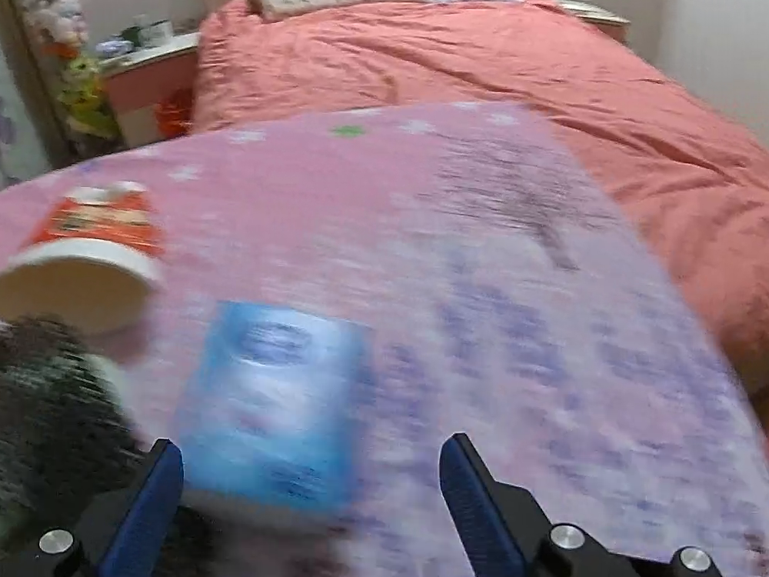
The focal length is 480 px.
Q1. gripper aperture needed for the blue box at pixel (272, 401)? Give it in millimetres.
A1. My estimate is 52 millimetres.

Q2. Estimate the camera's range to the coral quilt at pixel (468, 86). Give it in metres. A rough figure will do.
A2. Looks like 0.96 metres.

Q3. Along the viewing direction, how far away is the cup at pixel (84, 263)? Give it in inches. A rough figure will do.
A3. Depth: 7 inches.

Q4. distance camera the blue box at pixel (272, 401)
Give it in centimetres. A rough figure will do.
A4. Approximately 13 centimetres.

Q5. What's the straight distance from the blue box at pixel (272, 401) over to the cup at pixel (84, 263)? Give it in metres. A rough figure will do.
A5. Looks like 0.11 metres.

